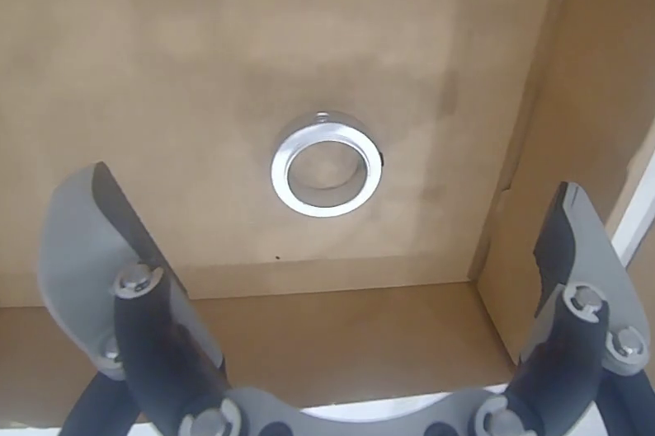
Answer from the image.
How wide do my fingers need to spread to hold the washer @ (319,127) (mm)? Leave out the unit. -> 49
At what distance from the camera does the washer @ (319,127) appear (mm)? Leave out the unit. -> 168
